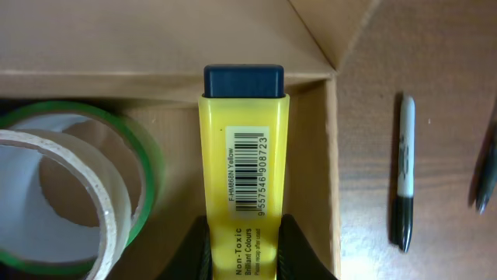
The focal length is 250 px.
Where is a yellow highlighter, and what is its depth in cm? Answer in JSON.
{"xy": [244, 102], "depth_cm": 6.7}
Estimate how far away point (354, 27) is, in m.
0.10
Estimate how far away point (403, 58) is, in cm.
22.9
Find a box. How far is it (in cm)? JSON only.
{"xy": [118, 54], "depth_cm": 10.3}
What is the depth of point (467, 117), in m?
0.24
